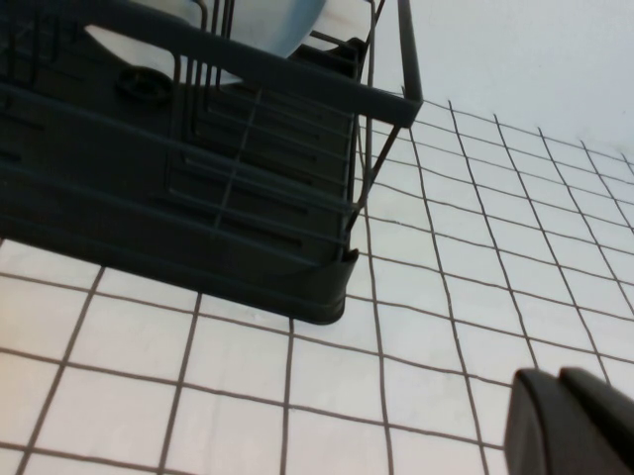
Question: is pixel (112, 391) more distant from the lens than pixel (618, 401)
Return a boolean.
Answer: true

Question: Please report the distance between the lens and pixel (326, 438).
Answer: 10.3 inches

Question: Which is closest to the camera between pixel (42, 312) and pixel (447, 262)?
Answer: pixel (42, 312)

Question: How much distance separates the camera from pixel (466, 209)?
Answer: 16.9 inches

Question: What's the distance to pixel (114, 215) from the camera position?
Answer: 11.0 inches

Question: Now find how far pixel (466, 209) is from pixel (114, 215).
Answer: 10.0 inches

